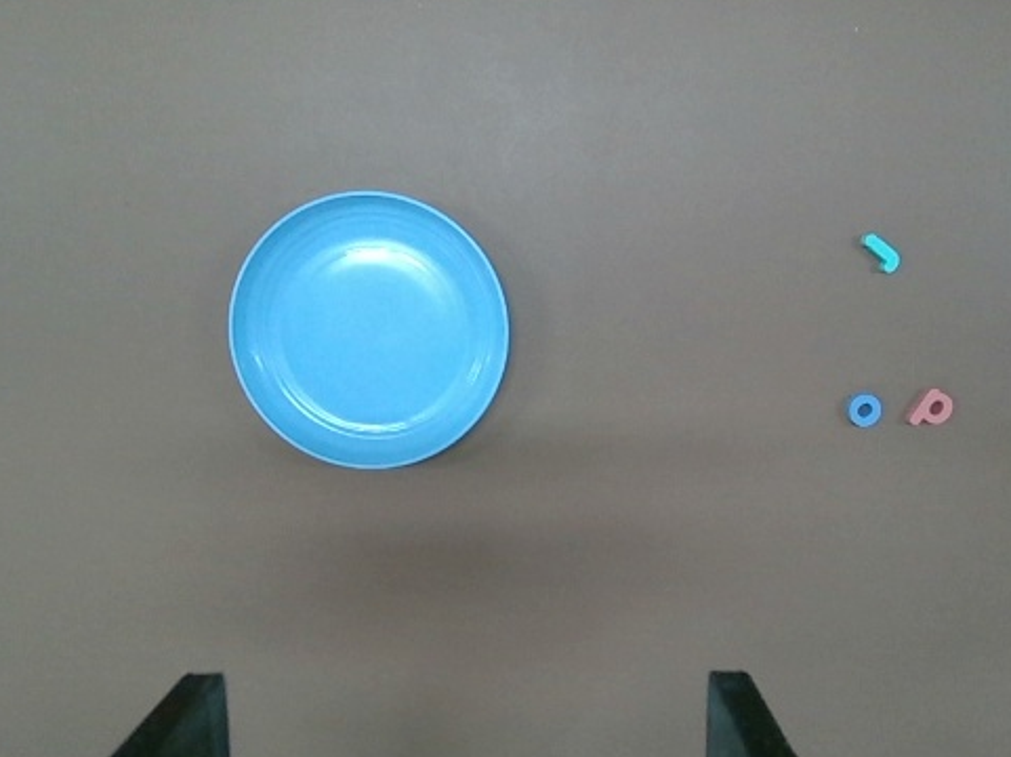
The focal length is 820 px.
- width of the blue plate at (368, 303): 19.7 cm
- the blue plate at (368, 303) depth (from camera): 59.3 cm
